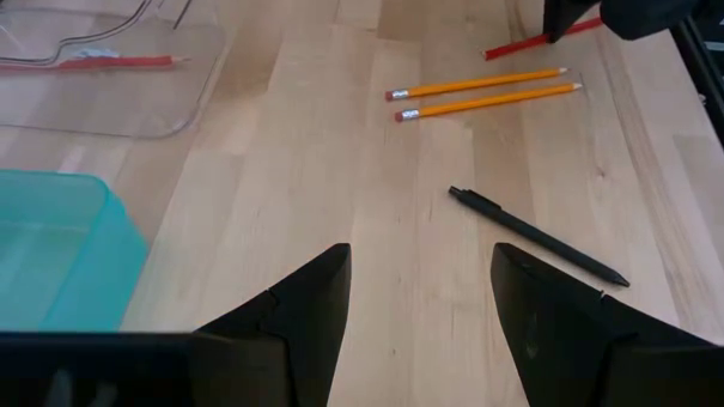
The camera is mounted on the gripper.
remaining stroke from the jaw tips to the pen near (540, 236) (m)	0.170
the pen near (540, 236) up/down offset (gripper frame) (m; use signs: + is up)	-0.075
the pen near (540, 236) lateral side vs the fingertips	right
